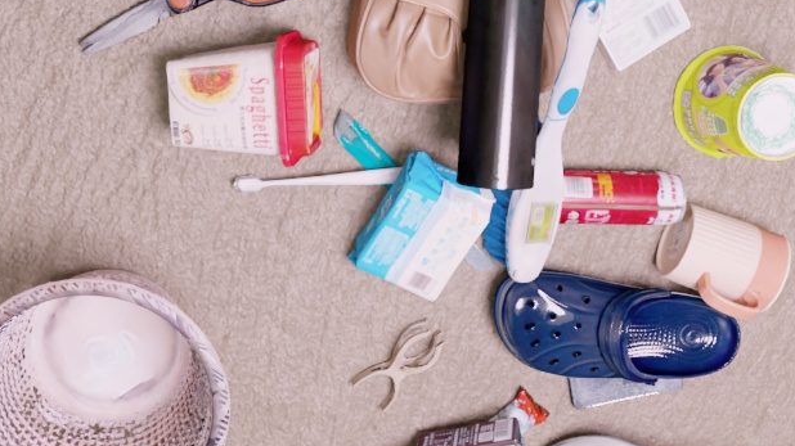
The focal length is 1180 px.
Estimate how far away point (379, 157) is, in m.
1.139
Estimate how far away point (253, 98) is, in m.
1.002
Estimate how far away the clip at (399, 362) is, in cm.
117.4
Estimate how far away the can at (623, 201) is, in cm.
115.6
